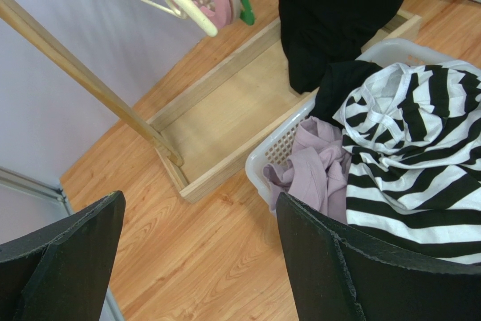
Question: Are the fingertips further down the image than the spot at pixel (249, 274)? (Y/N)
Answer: N

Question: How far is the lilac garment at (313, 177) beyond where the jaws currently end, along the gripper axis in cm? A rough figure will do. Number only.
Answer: 17

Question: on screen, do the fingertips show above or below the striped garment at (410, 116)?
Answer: below

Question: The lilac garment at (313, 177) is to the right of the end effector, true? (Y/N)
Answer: Y

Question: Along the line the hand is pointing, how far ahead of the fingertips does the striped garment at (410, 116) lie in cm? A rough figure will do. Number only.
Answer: 23

